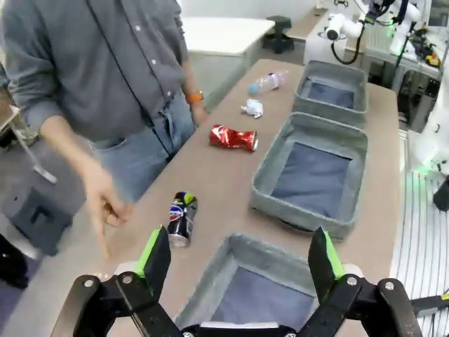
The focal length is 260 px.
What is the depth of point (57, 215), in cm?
150.5
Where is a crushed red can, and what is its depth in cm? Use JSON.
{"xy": [225, 137], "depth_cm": 67.0}
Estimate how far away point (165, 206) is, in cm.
58.7
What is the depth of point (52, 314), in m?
1.162
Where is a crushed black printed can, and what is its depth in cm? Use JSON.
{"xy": [184, 205], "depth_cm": 53.2}
